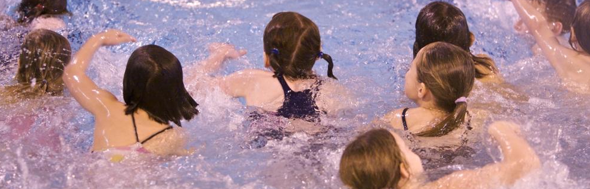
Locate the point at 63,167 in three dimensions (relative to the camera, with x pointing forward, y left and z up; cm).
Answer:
(587, 110, -35)

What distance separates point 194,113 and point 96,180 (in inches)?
26.8

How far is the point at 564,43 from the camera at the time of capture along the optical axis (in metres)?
9.51

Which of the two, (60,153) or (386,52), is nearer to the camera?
(60,153)

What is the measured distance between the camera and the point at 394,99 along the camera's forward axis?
7.91 metres

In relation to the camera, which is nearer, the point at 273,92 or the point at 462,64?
the point at 462,64

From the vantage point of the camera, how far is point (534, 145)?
17.1ft

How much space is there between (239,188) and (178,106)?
0.55 m

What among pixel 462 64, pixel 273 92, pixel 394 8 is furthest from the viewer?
pixel 394 8

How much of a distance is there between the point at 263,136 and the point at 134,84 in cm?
116

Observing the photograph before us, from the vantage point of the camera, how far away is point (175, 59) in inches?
224

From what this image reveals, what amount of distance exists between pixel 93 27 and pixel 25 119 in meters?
3.86

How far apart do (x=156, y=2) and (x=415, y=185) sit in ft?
24.0

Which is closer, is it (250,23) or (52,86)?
(52,86)

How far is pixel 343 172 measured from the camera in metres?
4.37

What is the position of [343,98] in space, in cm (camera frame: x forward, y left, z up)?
(734, -29, -2)

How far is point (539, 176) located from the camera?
16.6 ft

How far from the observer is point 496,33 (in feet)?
34.6

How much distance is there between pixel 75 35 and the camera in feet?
32.0

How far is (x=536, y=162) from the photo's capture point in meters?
4.75

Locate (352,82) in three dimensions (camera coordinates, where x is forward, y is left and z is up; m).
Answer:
(8.34, -0.39, 0.08)

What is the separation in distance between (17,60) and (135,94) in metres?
3.20

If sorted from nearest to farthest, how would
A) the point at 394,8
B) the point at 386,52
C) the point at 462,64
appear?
the point at 462,64, the point at 386,52, the point at 394,8
